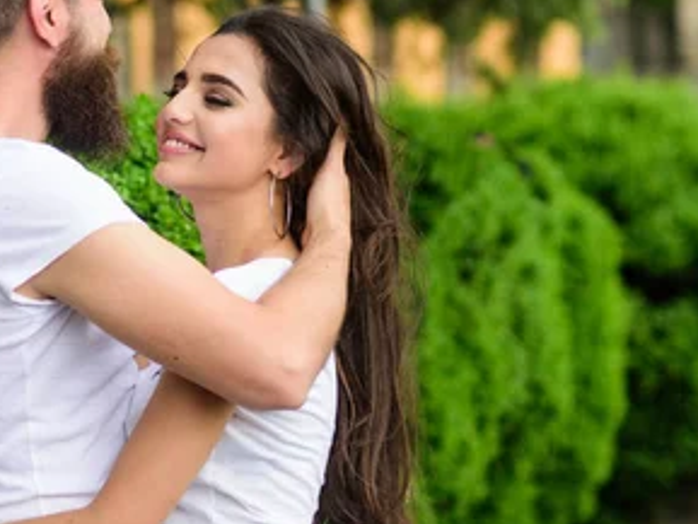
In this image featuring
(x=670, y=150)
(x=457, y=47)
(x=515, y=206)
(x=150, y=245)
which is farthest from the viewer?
(x=670, y=150)

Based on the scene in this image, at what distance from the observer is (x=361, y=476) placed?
3132 mm

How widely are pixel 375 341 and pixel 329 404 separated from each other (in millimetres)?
232

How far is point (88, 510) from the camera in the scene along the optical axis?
106 inches

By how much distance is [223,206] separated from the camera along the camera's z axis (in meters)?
3.02

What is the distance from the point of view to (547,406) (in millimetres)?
6976

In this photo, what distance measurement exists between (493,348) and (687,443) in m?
3.97

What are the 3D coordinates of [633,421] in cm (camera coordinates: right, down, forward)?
(136, 76, 1014)

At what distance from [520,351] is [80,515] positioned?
405cm

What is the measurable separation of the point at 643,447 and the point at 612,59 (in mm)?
4991

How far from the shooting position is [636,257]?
1019cm

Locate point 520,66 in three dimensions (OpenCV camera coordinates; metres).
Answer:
(0.77, -0.88, 9.51)

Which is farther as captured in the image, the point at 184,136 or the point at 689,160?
the point at 689,160

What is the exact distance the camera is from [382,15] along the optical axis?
861 centimetres

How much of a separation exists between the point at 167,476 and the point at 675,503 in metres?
8.03

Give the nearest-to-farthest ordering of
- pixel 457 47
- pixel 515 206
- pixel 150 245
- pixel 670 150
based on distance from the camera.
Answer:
pixel 150 245
pixel 515 206
pixel 457 47
pixel 670 150

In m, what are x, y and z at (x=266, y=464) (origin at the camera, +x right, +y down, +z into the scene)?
(-0.11, 0.27, 2.84)

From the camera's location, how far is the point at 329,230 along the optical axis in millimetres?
2922

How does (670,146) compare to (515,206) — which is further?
(670,146)

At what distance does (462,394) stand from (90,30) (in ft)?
11.0

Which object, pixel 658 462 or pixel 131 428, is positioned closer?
pixel 131 428

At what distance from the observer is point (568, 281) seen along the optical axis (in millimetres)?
7717

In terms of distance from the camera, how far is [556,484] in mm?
7324
